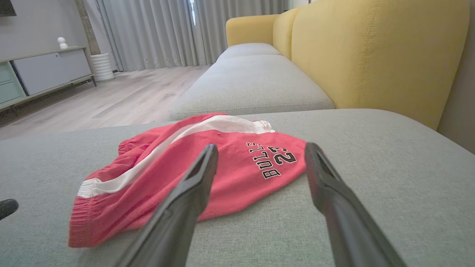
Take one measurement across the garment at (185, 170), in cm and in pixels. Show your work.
Actual size ~ 27.7 cm
Edge pixels: (76, 197), (305, 142)
Size in pixels = sqrt((305 - 76)**2 + (197 - 142)**2) = 236 px
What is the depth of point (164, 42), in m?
3.44
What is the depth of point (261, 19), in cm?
259.4
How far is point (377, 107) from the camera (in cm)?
63.1
